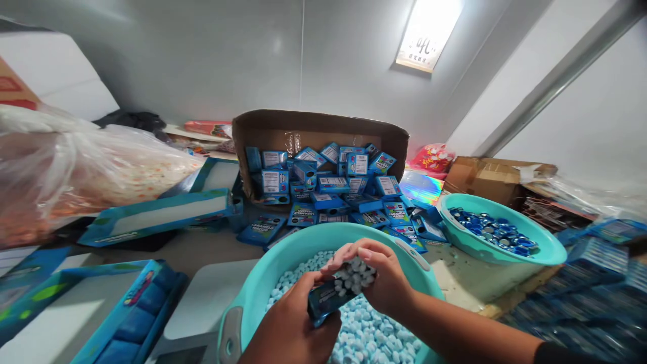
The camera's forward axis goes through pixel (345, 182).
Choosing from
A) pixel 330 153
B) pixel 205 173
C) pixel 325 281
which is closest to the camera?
pixel 325 281

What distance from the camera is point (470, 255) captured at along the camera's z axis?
46.1 cm

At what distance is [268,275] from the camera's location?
274mm

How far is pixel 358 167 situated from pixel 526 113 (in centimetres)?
156.2

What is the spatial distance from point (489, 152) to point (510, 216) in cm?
138.6

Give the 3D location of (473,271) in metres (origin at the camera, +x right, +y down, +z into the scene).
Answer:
(0.339, 0.314, 0.422)

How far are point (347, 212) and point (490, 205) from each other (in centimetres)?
53.9

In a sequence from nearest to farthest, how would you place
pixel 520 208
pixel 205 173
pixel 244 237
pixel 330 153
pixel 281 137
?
pixel 244 237 < pixel 205 173 < pixel 281 137 < pixel 330 153 < pixel 520 208

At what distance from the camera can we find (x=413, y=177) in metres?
0.89

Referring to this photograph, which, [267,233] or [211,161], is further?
[211,161]

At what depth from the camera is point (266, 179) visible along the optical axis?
476mm

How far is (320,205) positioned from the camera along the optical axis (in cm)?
46.3

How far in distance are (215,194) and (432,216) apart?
614mm

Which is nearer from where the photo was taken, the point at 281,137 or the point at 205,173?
the point at 205,173

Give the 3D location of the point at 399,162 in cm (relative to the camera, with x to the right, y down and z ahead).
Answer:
(20.1, -9.7, 58.5)

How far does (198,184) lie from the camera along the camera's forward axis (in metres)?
0.43

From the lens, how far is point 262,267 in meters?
0.26

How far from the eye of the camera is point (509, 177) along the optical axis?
1.13m

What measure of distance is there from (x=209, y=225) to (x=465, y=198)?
0.83 meters

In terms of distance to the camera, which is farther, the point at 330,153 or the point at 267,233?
the point at 330,153

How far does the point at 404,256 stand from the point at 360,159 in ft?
1.29

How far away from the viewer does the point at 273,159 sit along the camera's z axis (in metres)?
0.53

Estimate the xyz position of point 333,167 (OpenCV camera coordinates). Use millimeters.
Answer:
(-45, -75, 633)
